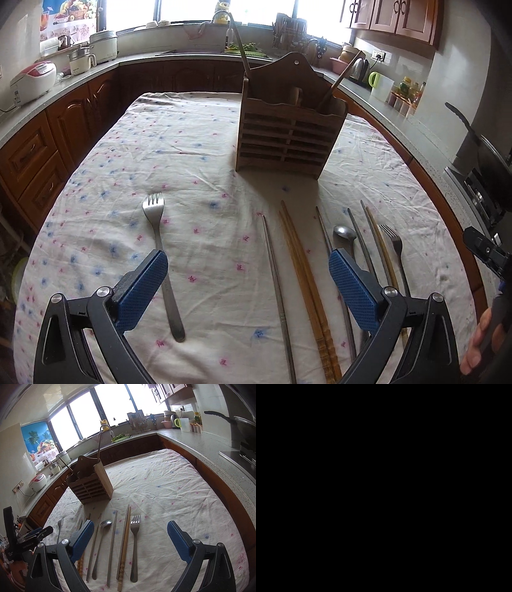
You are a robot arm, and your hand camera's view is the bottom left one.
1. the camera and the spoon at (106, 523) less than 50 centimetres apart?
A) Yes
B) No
A
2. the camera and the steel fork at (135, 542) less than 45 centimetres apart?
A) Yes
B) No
A
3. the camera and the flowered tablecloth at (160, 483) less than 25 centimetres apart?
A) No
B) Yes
A
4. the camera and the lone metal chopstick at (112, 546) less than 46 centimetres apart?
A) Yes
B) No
A
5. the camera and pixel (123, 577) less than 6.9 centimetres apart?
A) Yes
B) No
B
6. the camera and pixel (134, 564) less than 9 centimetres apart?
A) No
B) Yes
A
